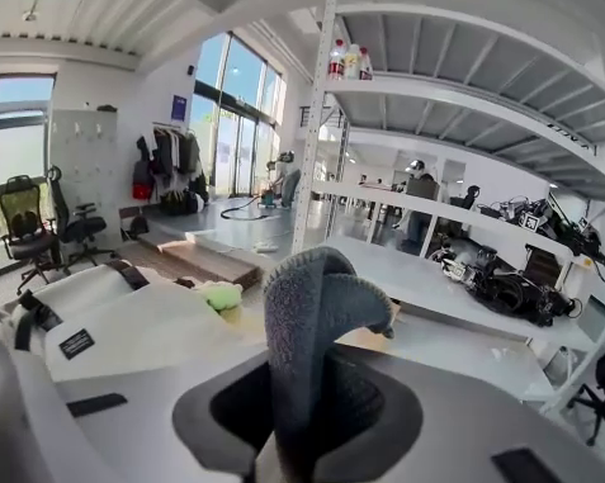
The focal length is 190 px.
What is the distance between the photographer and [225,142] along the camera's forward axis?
4371 millimetres

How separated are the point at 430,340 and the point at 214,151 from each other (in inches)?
202.51

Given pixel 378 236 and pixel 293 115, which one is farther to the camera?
pixel 293 115

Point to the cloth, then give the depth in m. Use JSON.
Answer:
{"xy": [311, 326], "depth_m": 0.075}

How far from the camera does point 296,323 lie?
0.074m

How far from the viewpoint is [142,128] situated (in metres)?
2.269

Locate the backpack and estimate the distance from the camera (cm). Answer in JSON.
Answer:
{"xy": [140, 312], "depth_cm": 22.6}

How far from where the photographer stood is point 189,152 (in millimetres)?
2901

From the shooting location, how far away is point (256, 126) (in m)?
5.209

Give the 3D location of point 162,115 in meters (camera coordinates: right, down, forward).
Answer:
(-2.379, -2.169, 2.533)

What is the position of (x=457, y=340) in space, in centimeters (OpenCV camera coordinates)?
(110.3, 69.6, 104.4)

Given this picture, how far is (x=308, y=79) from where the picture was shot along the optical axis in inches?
230.44

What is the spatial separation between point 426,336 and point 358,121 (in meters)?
1.499

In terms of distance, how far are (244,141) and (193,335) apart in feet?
18.947

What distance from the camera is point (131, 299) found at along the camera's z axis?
23.8cm

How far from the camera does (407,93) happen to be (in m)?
0.557

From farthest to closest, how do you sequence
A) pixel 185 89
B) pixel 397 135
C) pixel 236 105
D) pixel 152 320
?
1. pixel 236 105
2. pixel 185 89
3. pixel 397 135
4. pixel 152 320

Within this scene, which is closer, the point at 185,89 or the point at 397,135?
the point at 397,135

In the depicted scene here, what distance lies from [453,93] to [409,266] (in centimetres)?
86.2
